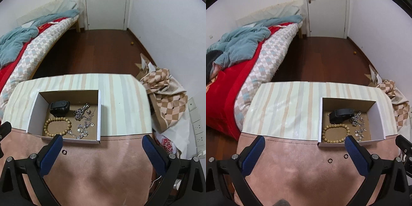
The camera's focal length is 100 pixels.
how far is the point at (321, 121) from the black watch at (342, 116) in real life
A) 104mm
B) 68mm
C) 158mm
B) 68mm
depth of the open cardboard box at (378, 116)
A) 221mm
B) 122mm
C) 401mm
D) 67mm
A) 221mm
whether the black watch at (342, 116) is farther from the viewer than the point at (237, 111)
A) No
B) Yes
A) No
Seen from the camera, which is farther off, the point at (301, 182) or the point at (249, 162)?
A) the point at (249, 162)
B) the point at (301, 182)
B) the point at (301, 182)
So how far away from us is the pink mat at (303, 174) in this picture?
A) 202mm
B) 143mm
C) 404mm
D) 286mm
A) 202mm
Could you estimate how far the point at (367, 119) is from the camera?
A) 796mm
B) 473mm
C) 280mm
C) 280mm
